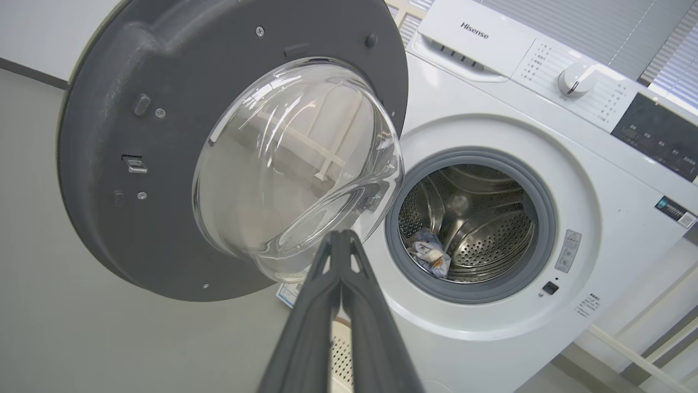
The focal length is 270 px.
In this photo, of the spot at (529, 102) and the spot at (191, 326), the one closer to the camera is the spot at (529, 102).
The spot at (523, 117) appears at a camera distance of 17.5 inches.
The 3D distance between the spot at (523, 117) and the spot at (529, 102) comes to 1.1 inches.
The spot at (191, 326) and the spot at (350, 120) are 22.3 inches apart.
